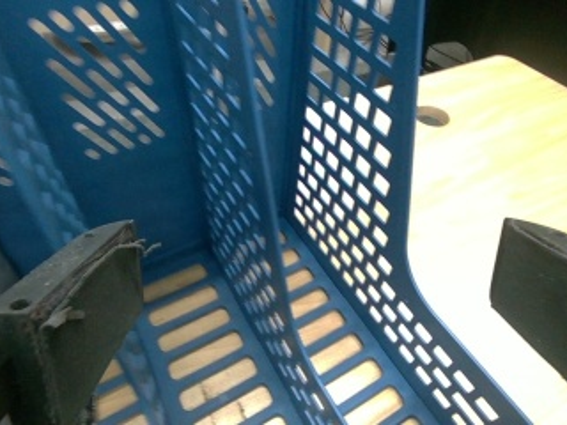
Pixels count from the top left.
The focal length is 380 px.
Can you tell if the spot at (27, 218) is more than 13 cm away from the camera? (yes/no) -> Yes.
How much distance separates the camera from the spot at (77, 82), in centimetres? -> 20.0
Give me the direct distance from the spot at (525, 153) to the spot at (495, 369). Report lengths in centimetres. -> 30.1
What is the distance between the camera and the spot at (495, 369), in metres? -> 0.302
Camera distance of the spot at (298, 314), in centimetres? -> 32.2
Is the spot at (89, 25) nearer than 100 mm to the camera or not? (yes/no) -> No.
